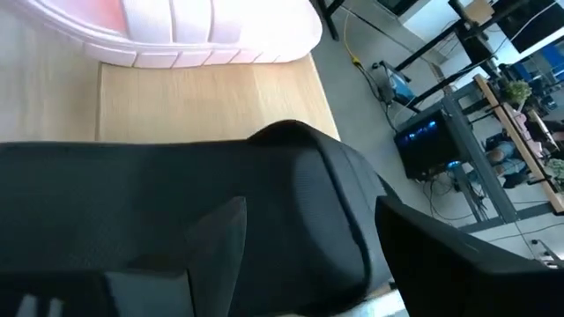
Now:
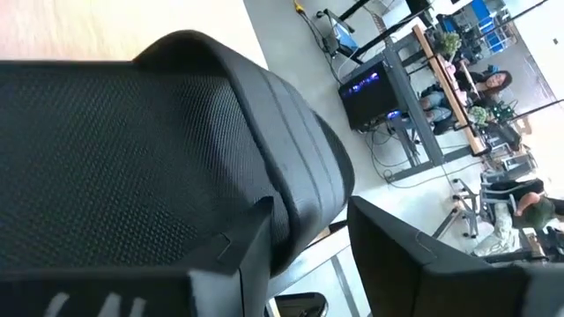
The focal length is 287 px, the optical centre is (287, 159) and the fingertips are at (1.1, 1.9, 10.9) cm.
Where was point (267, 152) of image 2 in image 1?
[351, 213]
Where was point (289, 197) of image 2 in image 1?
[366, 248]
